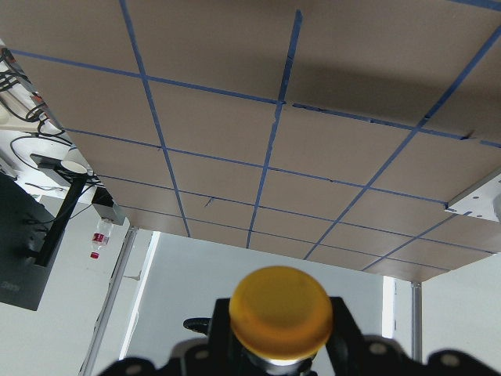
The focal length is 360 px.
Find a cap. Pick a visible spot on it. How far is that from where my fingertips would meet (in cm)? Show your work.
Where the fingertips would meet: at (278, 319), depth ≈ 16.0 cm
Cap: at (280, 309), depth ≈ 14.3 cm
Forward = object depth - fingertip depth = 14.3 - 16.0 = -1.7 cm
Right of the fingertips ≈ -0.1 cm
Down from the fingertips ≈ -1.0 cm
Total distance = √(forward² + right² + down²) = √((-1.7)² + (-0.1)² + (-1.0)²) = 2.0 cm
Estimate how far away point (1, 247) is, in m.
1.063
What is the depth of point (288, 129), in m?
0.696
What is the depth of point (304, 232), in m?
1.203
